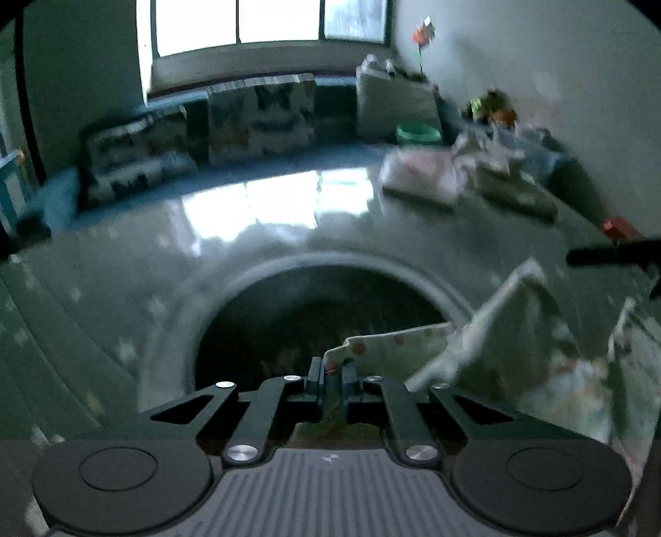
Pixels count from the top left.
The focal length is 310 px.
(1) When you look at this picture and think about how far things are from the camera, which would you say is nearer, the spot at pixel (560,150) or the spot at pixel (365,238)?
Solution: the spot at pixel (365,238)
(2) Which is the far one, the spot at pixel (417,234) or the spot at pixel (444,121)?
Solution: the spot at pixel (444,121)
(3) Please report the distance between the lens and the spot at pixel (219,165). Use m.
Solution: 1.37m
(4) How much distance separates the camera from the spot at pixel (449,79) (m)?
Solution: 1.75m
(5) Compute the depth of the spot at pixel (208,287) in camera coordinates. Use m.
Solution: 0.30m
